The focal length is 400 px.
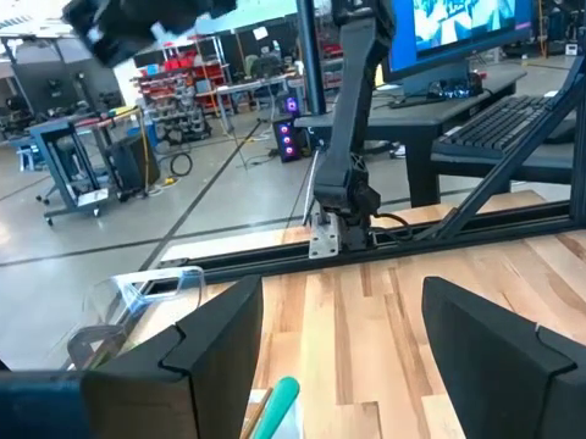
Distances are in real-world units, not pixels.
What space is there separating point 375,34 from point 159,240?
9.186 ft

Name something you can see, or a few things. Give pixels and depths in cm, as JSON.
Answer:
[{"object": "green utensil", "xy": [276, 406], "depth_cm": 31.9}]

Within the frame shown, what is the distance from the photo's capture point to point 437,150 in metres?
0.857

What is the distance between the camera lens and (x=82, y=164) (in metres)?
4.013

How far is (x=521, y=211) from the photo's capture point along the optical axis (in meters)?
0.654

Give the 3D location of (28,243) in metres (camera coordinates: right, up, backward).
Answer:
(-2.377, -0.215, -3.615)

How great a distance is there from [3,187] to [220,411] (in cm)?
643.5

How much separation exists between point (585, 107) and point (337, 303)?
0.440 meters

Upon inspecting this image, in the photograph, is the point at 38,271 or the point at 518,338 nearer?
the point at 518,338

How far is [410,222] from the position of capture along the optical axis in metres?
0.731

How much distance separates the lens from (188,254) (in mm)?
806

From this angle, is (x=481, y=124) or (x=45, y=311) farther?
(x=45, y=311)

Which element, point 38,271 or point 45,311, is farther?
point 38,271

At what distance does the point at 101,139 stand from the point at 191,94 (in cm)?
141.4

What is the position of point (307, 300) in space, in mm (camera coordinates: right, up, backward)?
(21, -121, -588)

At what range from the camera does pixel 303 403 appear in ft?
1.382

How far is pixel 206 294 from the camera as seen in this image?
2.180 ft

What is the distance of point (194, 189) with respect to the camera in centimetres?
408.0
